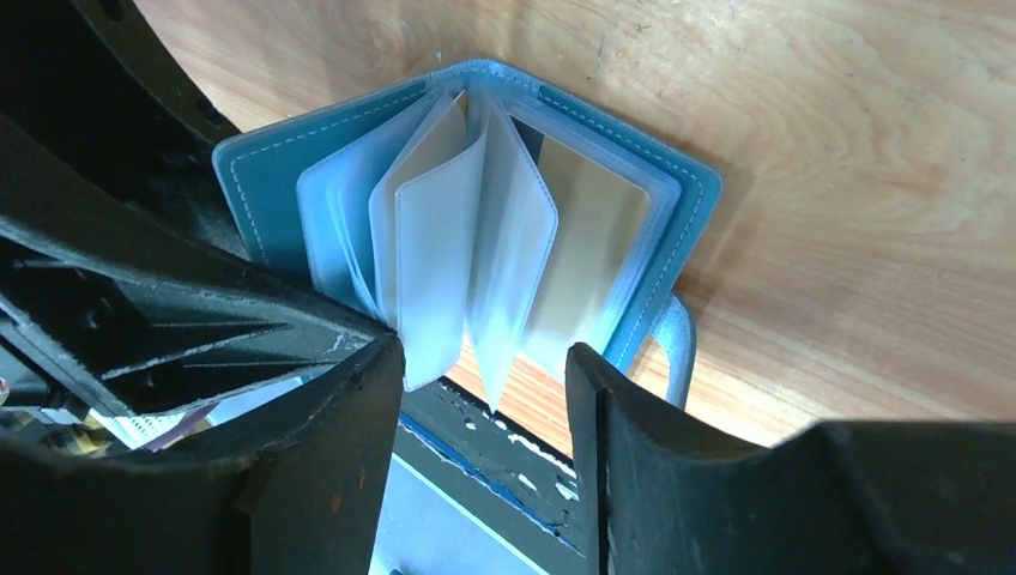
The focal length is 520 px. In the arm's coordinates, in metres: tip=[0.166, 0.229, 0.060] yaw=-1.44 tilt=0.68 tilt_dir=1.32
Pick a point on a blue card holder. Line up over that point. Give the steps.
Blue card holder: pixel (404, 203)
Spot straight below the gripper: (510, 321)
Error right in the picture ≈ -0.015 m
Error up in the picture ≈ 0.046 m
Picture right, in the arm's axes = (cos(yaw), sin(yaw)) = (cos(-1.44), sin(-1.44)) = (0.130, -0.991)
Picture up, in the arm's axes = (-sin(yaw), cos(yaw)) = (0.991, 0.130)
Move = error right × picture right + error up × picture up = -0.015 × (0.130, -0.991) + 0.046 × (0.991, 0.130) = (0.044, 0.021) m
New position = tip + move = (0.166, 0.229) + (0.044, 0.021) = (0.210, 0.250) m
Distance to move = √(0.044² + 0.021²) = 0.049 m
Lined up before moving (within 0.02 m)? 0.049 ≥ 0.02, so no
